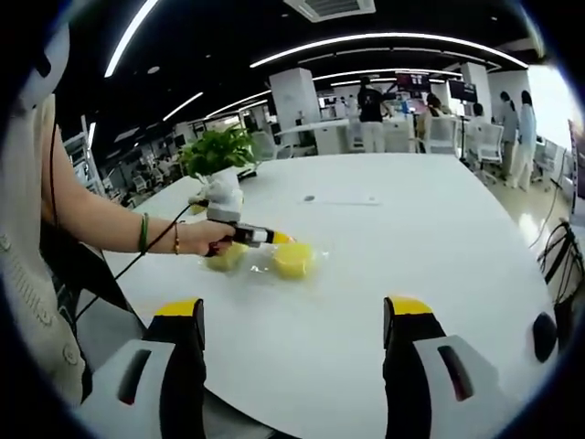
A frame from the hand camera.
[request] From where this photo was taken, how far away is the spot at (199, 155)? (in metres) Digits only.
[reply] 0.749
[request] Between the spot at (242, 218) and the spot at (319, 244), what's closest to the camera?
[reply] spot at (319, 244)
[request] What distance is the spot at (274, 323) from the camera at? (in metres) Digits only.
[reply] 0.286
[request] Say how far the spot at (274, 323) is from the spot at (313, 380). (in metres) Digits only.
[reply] 0.122
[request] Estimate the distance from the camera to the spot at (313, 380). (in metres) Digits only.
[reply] 0.187
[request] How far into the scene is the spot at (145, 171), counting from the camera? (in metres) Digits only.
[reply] 4.534
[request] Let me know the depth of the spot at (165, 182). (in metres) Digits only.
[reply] 4.945
